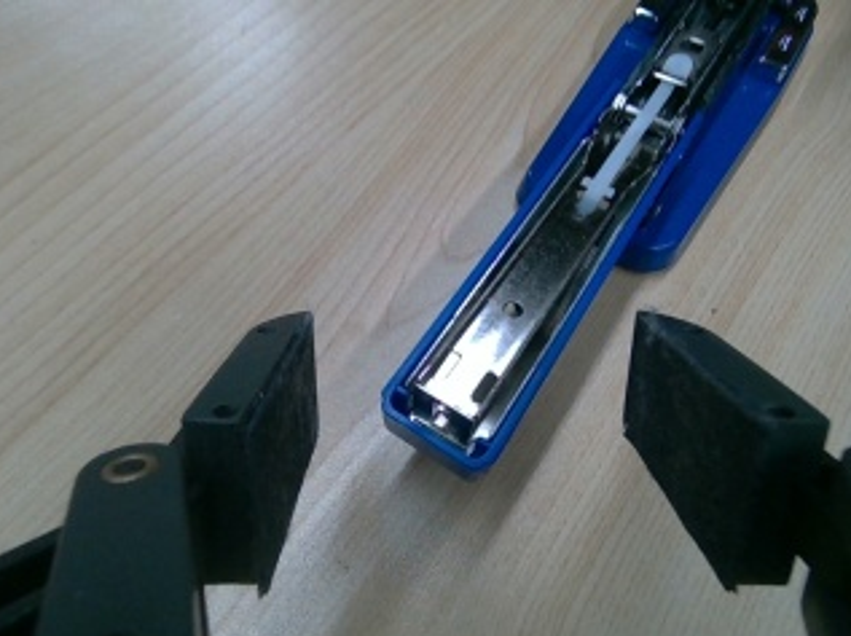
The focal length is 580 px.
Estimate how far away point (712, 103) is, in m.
0.171
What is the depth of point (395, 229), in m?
0.176
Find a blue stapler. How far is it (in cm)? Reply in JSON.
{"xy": [642, 154], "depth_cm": 14.9}
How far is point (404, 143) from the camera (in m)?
0.193
